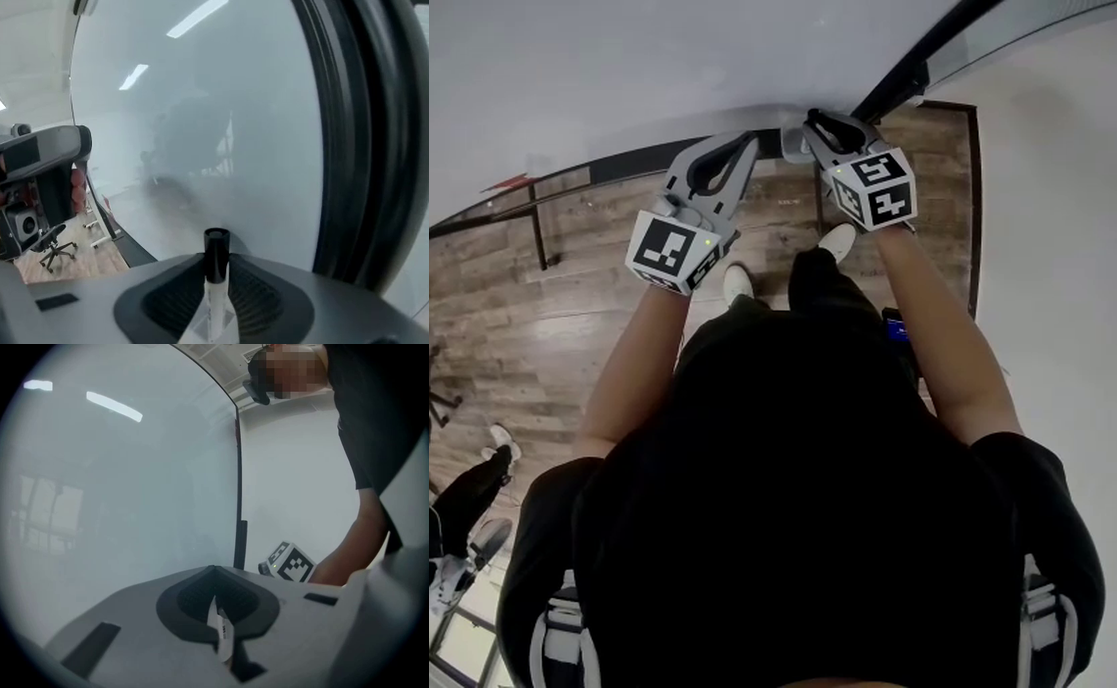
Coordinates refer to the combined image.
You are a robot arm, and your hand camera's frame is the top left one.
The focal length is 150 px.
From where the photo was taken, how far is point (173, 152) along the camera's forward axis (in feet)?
0.445

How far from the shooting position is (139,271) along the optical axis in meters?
0.068

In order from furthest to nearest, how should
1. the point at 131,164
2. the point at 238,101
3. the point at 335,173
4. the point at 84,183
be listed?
the point at 131,164
the point at 84,183
the point at 238,101
the point at 335,173

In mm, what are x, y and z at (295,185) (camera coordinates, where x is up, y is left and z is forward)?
(-7, -45, 75)

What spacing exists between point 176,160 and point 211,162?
0.042 m

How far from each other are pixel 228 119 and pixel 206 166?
40 mm

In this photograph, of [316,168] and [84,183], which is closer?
[316,168]

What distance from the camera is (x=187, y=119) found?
0.374 feet

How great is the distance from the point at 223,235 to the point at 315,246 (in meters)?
0.063

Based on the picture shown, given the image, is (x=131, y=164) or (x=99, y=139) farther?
(x=99, y=139)

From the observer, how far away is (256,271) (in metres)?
0.075

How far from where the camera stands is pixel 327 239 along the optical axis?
2.69 inches

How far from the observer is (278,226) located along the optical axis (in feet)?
0.286

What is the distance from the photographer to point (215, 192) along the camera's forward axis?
114 millimetres

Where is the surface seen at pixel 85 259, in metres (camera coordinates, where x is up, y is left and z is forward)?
(-1.221, 1.860, 1.512)

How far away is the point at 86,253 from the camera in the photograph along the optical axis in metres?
1.632

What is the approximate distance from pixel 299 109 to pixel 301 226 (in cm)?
6.6

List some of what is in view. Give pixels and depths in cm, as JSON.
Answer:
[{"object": "whiteboard", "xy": [196, 99], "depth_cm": 10.4}]
